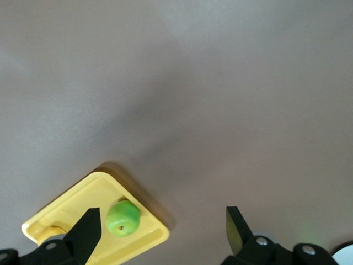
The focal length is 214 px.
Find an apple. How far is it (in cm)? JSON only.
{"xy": [123, 218], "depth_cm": 49.2}
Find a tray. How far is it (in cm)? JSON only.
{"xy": [60, 207], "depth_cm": 56.4}
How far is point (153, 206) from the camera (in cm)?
55.6
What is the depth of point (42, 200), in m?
0.565
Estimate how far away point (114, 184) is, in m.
0.494
